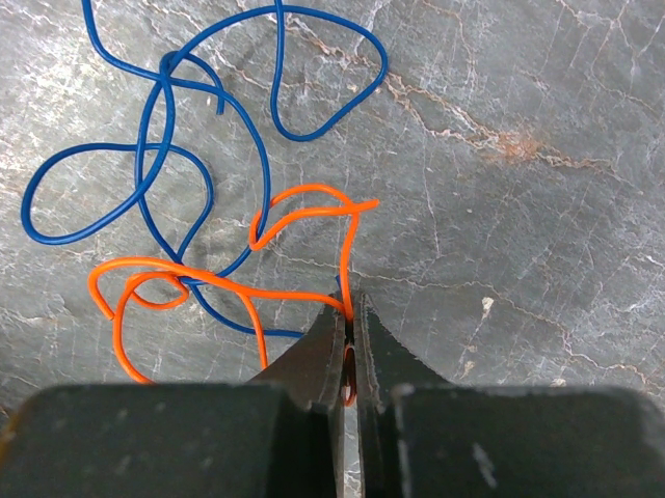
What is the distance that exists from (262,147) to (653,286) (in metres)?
0.154

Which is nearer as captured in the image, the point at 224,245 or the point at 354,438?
the point at 354,438

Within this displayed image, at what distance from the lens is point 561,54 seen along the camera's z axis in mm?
143

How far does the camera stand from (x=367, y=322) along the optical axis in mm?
113

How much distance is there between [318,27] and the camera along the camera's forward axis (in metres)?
0.134

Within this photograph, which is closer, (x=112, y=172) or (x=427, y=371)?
(x=427, y=371)

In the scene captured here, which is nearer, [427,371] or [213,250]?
[427,371]

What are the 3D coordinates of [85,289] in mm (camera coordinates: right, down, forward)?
(-78, 13, 146)

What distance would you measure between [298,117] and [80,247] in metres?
0.079

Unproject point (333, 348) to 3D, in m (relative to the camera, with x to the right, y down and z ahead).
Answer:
(0.000, 0.021, 0.096)

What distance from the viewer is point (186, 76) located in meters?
0.134

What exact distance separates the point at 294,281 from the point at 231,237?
25 millimetres

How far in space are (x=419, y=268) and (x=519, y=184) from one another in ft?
0.147

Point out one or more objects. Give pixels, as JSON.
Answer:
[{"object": "orange cable", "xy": [218, 285]}, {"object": "dark blue cable", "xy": [166, 156]}]

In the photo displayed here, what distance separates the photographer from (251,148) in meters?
0.141

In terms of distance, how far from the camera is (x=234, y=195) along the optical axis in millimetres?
143

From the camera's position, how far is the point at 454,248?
0.506ft

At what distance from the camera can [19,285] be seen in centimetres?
14.4
